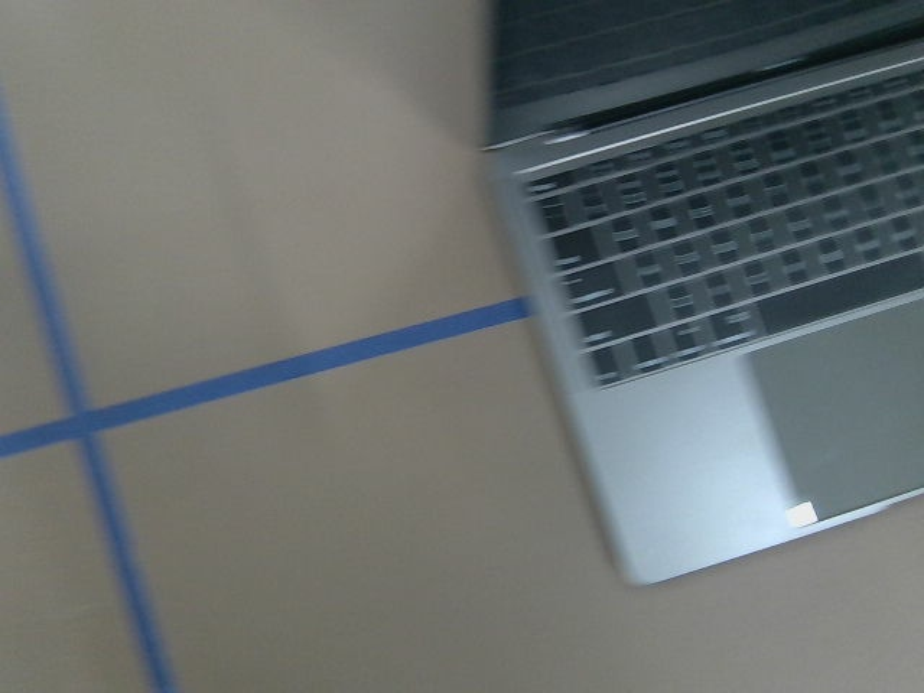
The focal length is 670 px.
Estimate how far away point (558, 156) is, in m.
0.314
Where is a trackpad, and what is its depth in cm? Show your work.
Position in the image: (842, 389)
Edges: (834, 327), (889, 498)
Size in pixels = √((889 - 834)² + (498 - 327)²) = 180 px
Actual size ≈ 8.5 cm
Distance from the camera = focal length × actual size / size in pixels = 670 × 8.5 / 180 = 31.6 cm
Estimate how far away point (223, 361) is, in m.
0.315
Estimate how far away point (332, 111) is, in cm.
31.9
